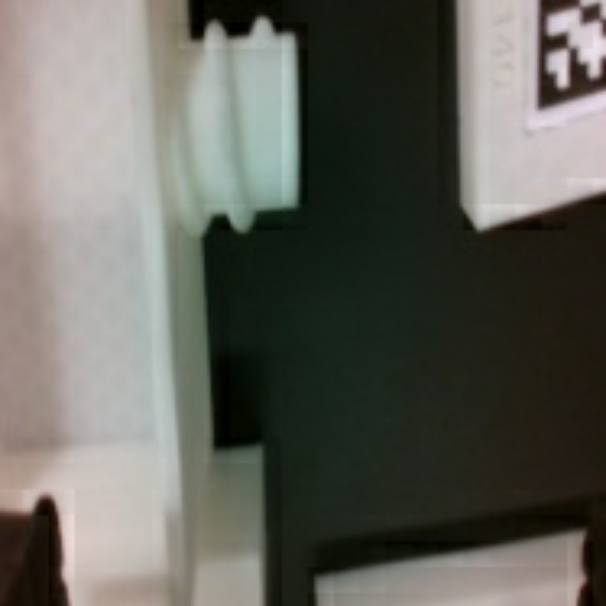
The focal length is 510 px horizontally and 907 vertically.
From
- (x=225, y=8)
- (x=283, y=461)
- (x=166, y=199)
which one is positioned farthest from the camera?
(x=283, y=461)

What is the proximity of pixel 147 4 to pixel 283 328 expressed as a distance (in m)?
0.07

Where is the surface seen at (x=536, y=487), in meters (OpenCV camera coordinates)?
(0.073, 0.033, 0.165)

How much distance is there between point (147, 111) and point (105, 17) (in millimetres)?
47

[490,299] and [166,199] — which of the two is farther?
[490,299]

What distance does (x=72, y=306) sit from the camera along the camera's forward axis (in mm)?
139

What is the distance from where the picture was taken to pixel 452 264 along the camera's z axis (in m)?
0.15

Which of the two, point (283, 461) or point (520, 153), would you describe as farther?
point (283, 461)

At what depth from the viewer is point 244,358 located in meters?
0.15

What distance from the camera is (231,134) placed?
3.66 inches

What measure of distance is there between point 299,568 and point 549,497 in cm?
8.0

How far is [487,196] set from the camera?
12.8 centimetres

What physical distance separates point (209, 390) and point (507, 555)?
0.324ft

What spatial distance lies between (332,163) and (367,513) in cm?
6.6

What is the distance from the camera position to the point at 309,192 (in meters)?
0.14

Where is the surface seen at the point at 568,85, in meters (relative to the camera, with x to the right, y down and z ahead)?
(0.063, -0.029, 0.123)

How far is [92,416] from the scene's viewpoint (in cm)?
14.8

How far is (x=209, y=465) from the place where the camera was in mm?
150

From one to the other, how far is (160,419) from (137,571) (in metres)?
0.04

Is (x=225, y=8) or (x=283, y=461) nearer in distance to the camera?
(x=225, y=8)

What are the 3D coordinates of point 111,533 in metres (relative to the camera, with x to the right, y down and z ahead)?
(-0.050, 0.034, 0.135)

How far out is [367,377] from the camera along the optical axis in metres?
0.15

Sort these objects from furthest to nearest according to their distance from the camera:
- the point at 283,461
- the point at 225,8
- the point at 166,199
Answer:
the point at 283,461, the point at 225,8, the point at 166,199
